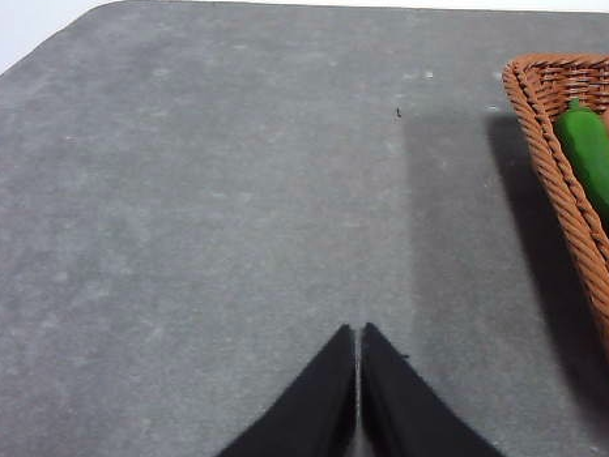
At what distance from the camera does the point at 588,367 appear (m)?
0.259 m

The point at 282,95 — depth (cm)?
51.2 cm

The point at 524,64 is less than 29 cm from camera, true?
no

